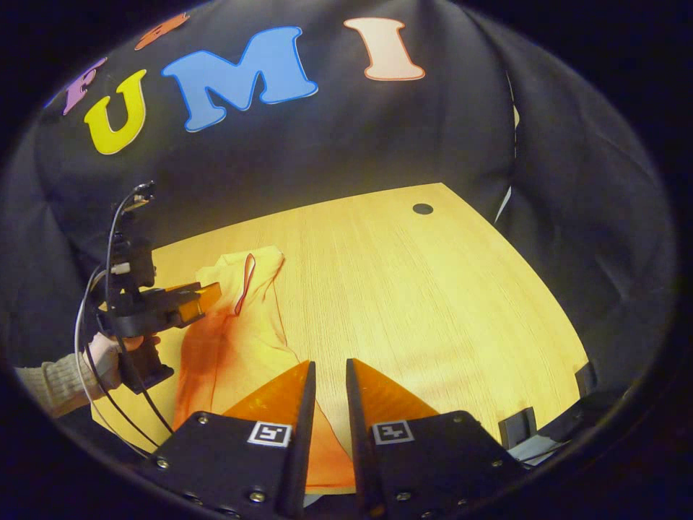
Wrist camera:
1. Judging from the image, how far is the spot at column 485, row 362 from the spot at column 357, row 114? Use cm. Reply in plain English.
The vector from the spot at column 485, row 362 to the spot at column 357, row 114 has a length of 64.8 cm.
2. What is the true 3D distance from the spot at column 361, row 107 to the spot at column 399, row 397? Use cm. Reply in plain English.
The 3D distance between the spot at column 361, row 107 and the spot at column 399, row 397 comes to 63.4 cm.
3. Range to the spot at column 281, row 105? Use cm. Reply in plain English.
The z-distance from the camera to the spot at column 281, row 105 is 43.2 cm.
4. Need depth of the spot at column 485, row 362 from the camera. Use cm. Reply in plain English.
By my estimate, the spot at column 485, row 362 is 26.9 cm from the camera.
